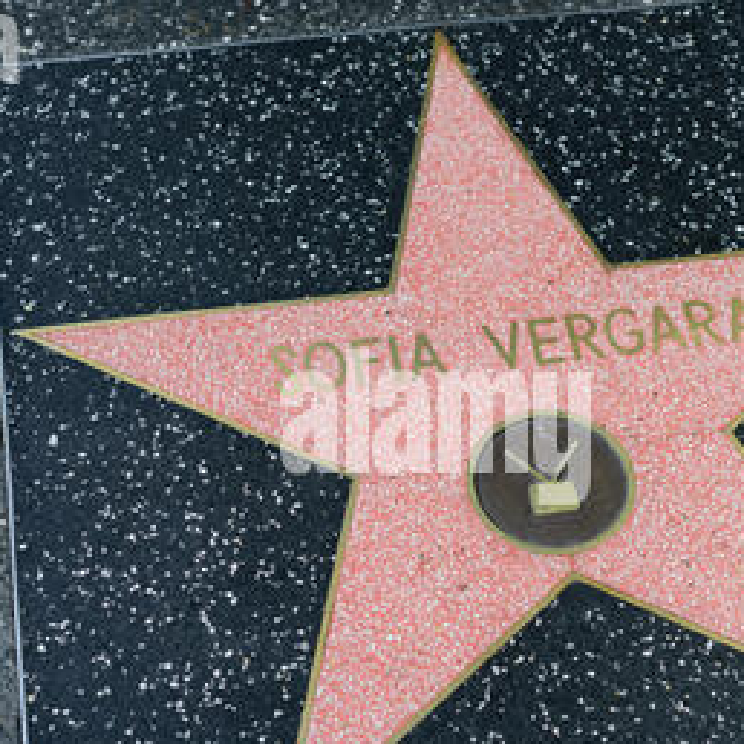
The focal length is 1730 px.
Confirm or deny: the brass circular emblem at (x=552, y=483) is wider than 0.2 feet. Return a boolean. true
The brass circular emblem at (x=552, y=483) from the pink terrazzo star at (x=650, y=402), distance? It's about 0.4 feet.
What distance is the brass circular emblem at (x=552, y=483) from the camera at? Approximately 4.7 feet.
